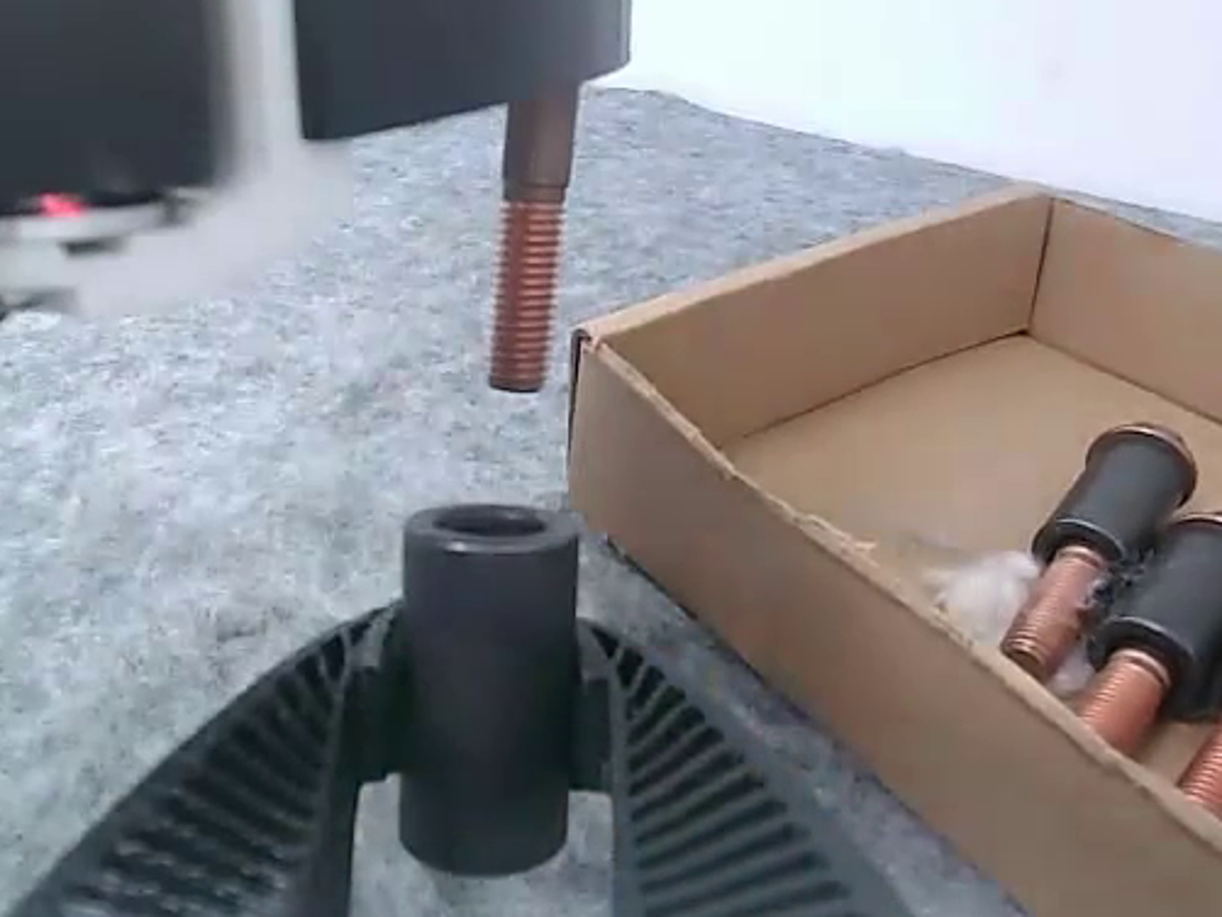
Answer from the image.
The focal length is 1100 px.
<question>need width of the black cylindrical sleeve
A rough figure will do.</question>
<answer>approximately 18 millimetres</answer>
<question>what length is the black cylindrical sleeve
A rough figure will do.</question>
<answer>approximately 40 millimetres</answer>
